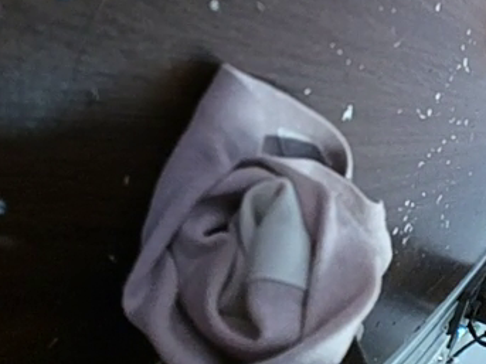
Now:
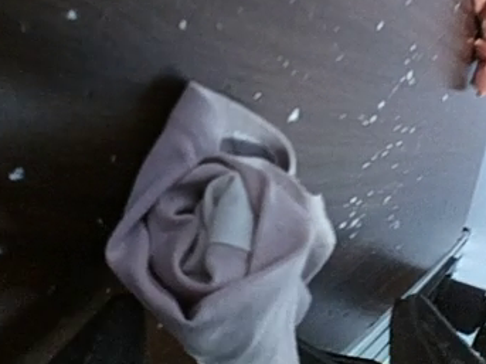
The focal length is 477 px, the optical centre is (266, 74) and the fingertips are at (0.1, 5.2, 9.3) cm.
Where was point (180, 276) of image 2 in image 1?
[217, 324]
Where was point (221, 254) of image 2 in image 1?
[270, 294]
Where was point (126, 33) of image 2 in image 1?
[139, 16]
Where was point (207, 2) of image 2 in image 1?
out of view
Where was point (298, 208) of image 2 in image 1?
[365, 235]
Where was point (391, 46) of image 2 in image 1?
[448, 30]
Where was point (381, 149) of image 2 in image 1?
[436, 145]
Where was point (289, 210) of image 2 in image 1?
[355, 236]
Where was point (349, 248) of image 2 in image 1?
[401, 255]
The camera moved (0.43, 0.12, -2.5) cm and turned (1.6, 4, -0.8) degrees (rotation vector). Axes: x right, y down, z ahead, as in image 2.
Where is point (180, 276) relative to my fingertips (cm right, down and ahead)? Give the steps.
In image 1: (217, 324)
Lens distortion: too large to triangulate
Depth ≈ 9.2 cm
Right of the camera ≈ -1.8 cm
Down from the camera ≈ 4.2 cm
From the fingertips = (right, down, depth) − fingertips = (-1.8, 4.2, 9.2) − (0.1, 5.2, 9.3) = (-1.9, -1.0, -0.1) cm
Between the fingers? maybe
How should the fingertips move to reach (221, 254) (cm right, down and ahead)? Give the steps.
In image 1: (270, 294)
Lens distortion: too large to triangulate
Depth ≈ 9.5 cm
Right of the camera ≈ -0.9 cm
Down from the camera ≈ 3.8 cm
From the fingertips = (right, down, depth) − fingertips = (-0.9, 3.8, 9.5) − (0.1, 5.2, 9.3) = (-1.0, -1.4, 0.2) cm
Between the fingers? maybe
